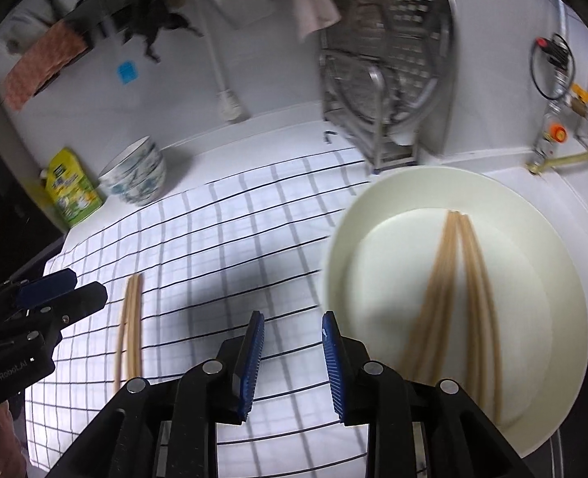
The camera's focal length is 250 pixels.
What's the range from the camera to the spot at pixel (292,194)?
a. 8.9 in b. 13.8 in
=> b
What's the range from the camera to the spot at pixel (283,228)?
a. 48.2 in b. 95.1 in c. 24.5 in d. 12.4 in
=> d
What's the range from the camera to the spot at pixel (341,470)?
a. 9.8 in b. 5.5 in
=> b
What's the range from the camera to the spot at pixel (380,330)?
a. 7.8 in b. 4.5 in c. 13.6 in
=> a
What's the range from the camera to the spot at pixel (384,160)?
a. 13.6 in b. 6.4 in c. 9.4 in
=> a
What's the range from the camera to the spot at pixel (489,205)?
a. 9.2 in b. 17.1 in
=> a
